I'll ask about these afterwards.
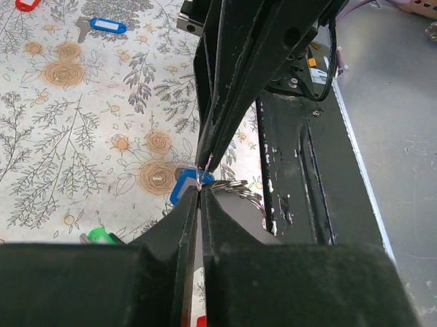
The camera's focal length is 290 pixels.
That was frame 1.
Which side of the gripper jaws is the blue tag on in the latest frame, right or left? Left
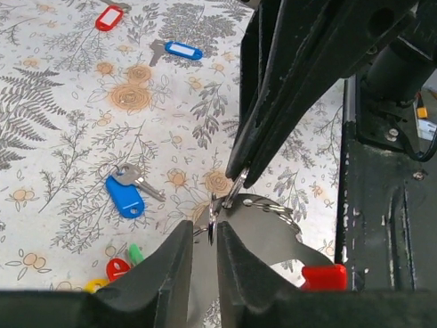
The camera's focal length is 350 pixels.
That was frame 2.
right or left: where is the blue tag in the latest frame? Left
